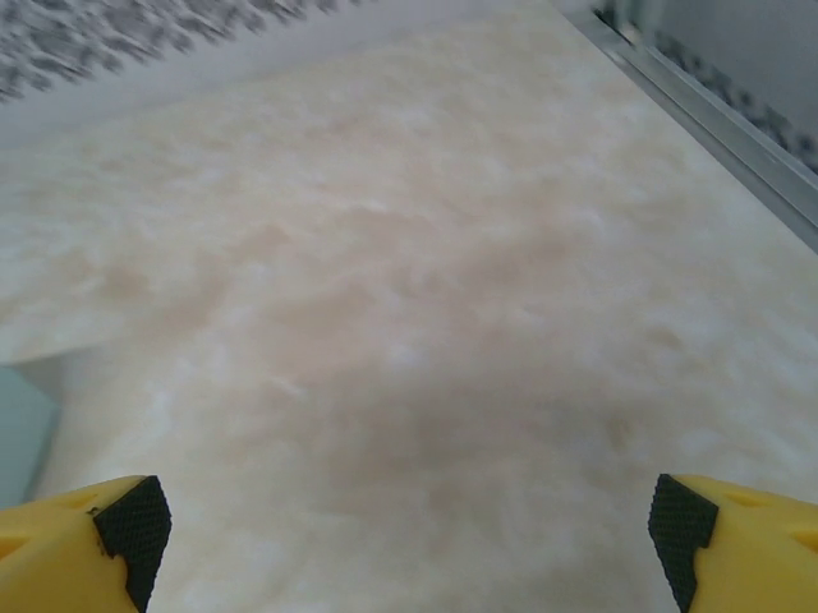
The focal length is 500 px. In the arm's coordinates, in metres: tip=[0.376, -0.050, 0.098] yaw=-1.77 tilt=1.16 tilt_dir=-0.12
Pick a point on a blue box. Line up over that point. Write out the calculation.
Blue box: at (19, 428)
Spot straight below the gripper: (464, 598)
Error right in the image ≈ -0.183 m
Error up in the image ≈ 0.068 m
Image right, in the arm's axes = (cos(yaw), sin(yaw)) = (cos(-1.77), sin(-1.77)) = (-0.198, -0.980)
Image up, in the arm's axes = (-sin(yaw), cos(yaw)) = (0.980, -0.198)
Move = error right × image right + error up × image up = -0.183 × (-0.198, -0.980) + 0.068 × (0.980, -0.198) = (0.103, 0.166) m
Target = tip + move = (0.376, -0.050) + (0.103, 0.166) = (0.479, 0.116) m
Length of the move = √(0.103² + 0.166²) = 0.195 m
Lined up to begin with (within 0.02 m)? 0.195 ≥ 0.02, so no
